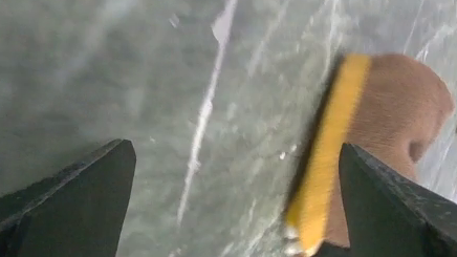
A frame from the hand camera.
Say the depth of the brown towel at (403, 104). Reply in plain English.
The depth of the brown towel at (403, 104) is 0.248 meters.
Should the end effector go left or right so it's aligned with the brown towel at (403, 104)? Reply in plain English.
To center on the brown towel at (403, 104), the arm must translate right.
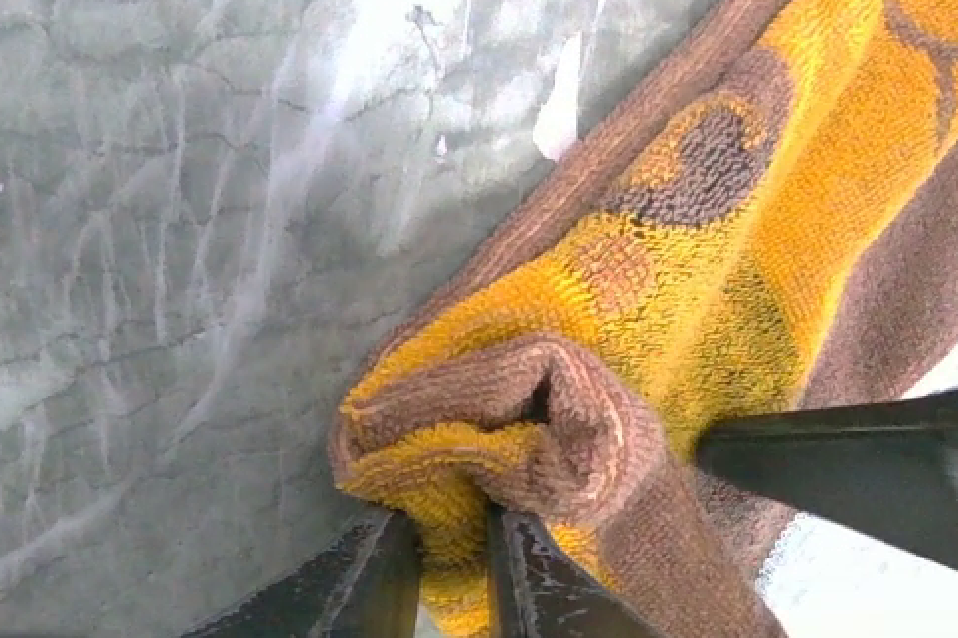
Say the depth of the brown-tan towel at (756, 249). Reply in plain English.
The depth of the brown-tan towel at (756, 249) is 0.171 meters.
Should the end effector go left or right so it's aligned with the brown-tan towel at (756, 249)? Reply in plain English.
To center on the brown-tan towel at (756, 249), the arm must translate right.
